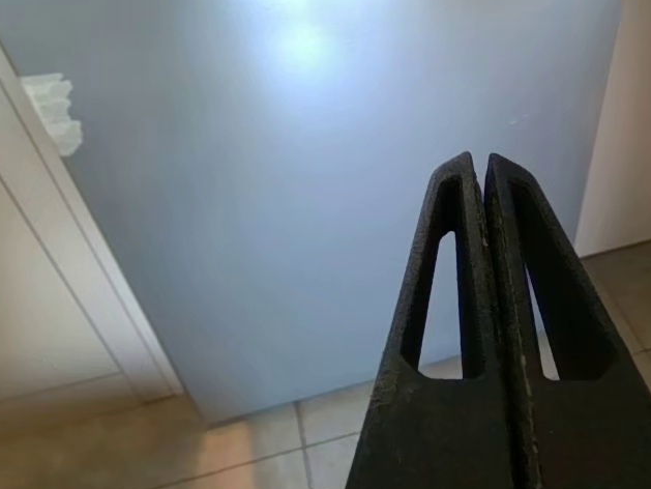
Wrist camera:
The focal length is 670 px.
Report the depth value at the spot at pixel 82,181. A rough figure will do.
75 centimeters.
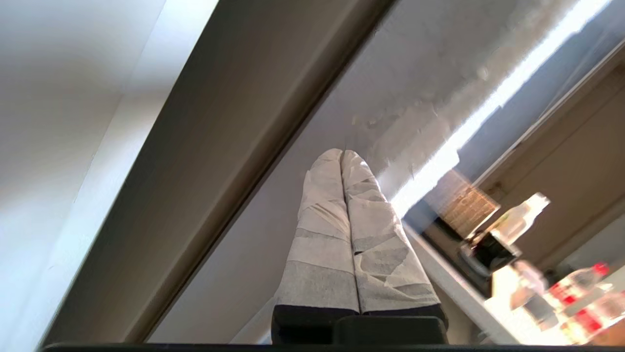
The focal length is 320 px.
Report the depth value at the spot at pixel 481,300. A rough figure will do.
71 centimeters.
